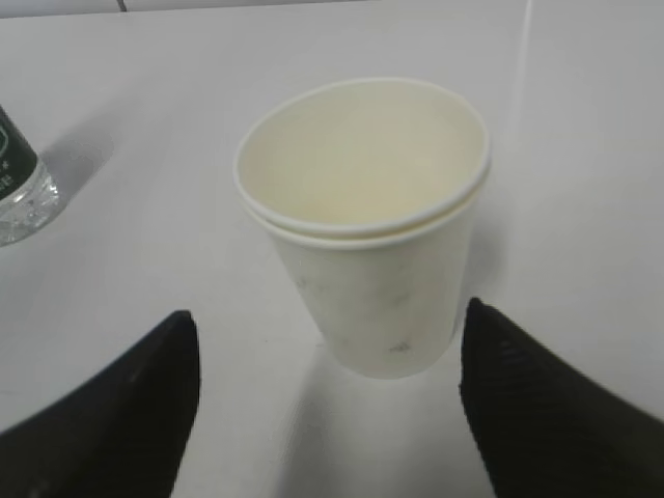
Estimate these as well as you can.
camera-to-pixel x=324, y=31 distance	41.6 cm.
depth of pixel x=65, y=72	44.7 cm.
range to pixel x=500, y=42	35.3 cm.
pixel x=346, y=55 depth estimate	37.8 cm.
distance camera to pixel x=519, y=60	33.0 cm.
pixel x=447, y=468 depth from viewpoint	16.0 cm.
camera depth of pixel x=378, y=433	17.2 cm.
